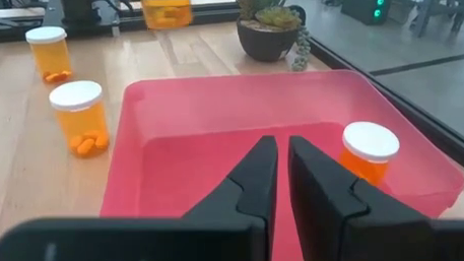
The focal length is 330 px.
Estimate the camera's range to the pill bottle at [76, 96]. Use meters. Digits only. 0.299
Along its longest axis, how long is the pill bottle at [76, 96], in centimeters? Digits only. 7.5
